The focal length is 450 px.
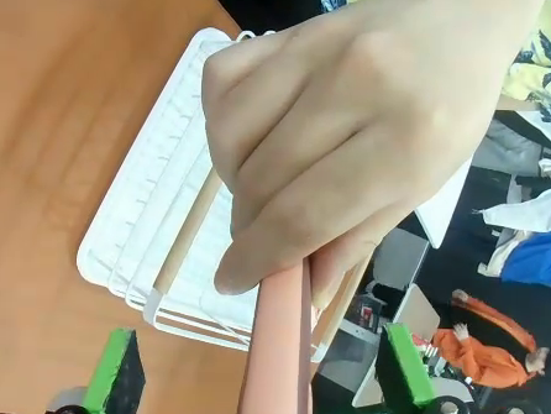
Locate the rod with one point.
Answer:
[279,320]

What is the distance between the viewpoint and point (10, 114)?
0.332 meters

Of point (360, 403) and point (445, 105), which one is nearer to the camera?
point (445, 105)

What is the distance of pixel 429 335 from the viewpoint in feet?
8.374

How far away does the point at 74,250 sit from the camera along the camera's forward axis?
16.83 inches

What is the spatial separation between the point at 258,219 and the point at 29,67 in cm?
29.7

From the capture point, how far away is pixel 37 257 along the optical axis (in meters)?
0.393

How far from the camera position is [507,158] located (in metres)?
2.164

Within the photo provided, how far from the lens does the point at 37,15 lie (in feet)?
1.054

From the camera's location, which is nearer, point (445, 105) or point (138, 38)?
point (445, 105)

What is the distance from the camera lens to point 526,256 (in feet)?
8.881

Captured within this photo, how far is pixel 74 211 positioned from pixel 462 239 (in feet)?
10.863

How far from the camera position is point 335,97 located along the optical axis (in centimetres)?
14.9

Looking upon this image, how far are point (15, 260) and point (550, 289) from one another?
4.977m

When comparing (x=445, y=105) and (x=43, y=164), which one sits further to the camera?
(x=43, y=164)

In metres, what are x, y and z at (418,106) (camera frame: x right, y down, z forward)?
(0.048, -0.033, 0.143)

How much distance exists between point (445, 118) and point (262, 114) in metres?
0.066

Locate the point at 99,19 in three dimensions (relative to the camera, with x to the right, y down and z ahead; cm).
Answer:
(-16.3, -17.7, 37.2)
